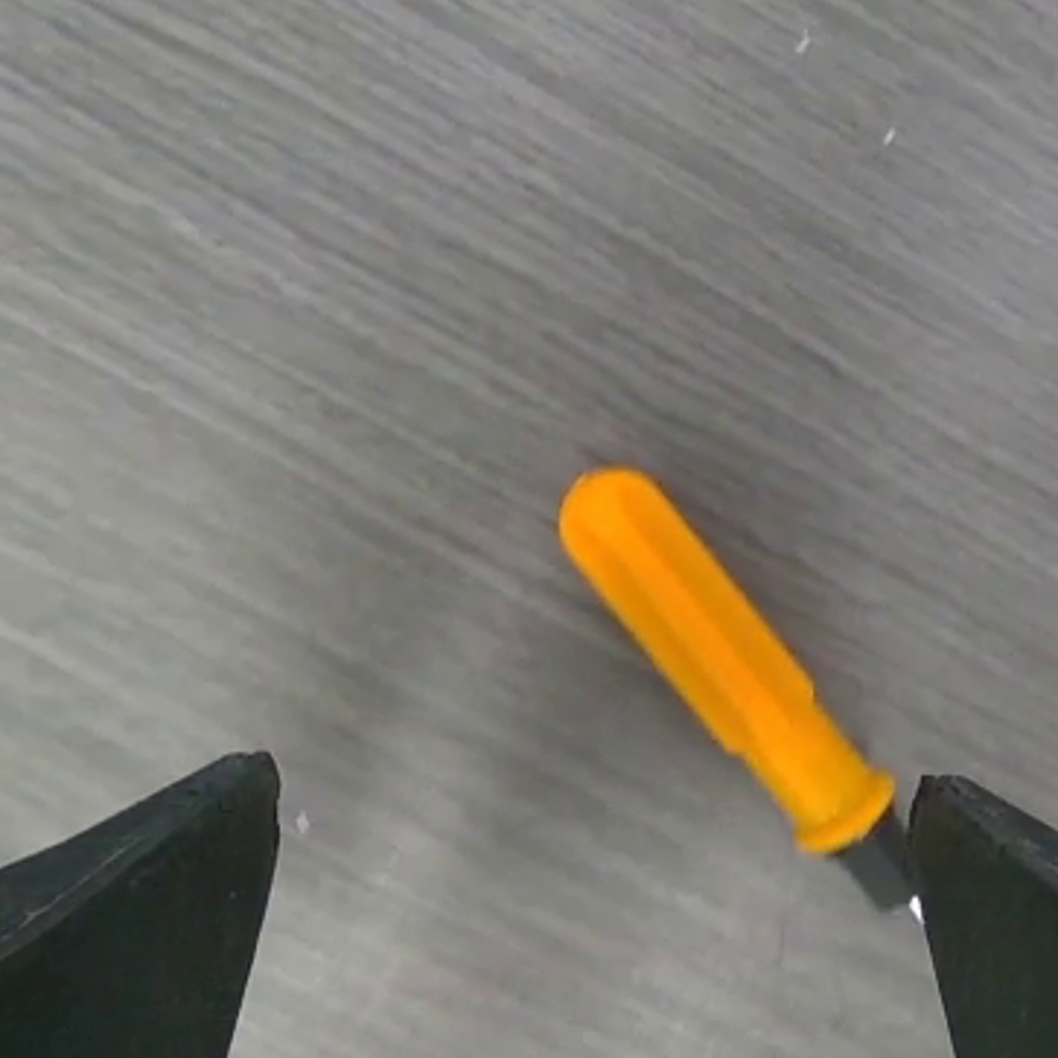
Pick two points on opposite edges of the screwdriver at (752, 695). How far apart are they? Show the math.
Actual span: about 1.8 cm
Edge pixels: (710, 730), (796, 661)
Apparent span = sqrt((796 - 710)^2 + (730 - 661)^2) = 110 px
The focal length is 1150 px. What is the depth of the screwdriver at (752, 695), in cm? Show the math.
Depth = focal length * actual span / apparent span = 1150 * 1.8 / 110 = 18.8 cm
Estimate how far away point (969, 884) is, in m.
0.123
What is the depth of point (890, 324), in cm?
19.3
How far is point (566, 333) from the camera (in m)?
0.191
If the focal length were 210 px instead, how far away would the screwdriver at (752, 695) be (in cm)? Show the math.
Depth = focal length * actual span / apparent span = 210 * 1.8 / 110 = 3.4 cm
